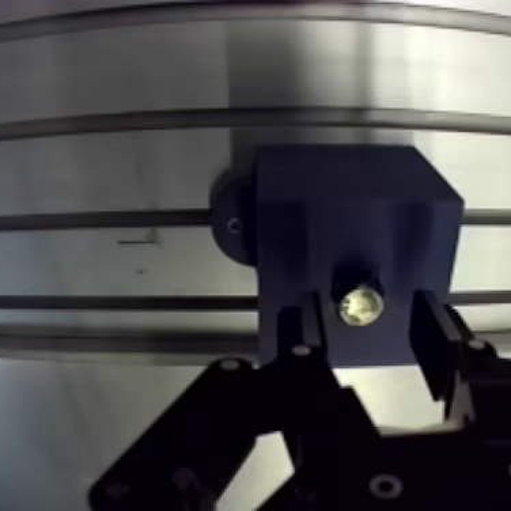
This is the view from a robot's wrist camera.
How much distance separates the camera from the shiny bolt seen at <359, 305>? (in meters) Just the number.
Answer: 0.180
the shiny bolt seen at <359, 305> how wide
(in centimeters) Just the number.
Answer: 1.6
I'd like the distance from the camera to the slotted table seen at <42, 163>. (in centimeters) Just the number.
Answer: 23.7
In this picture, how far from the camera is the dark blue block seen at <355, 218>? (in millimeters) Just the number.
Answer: 175
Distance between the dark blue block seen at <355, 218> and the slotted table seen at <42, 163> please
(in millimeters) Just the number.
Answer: 158
